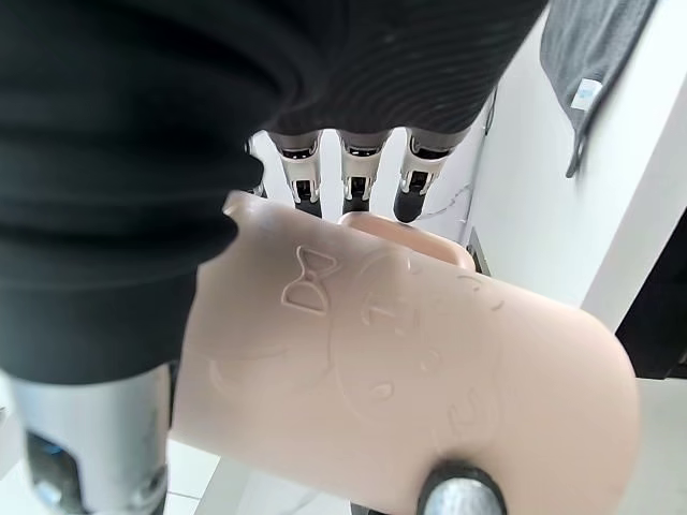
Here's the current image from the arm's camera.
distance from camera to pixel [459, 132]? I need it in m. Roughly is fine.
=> 0.10 m
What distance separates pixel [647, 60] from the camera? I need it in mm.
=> 242 mm
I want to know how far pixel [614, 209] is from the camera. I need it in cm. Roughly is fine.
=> 29 cm
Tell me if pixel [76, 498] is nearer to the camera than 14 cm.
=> Yes
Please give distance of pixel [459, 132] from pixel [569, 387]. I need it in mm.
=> 76 mm
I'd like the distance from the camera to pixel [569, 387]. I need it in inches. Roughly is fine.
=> 3 in
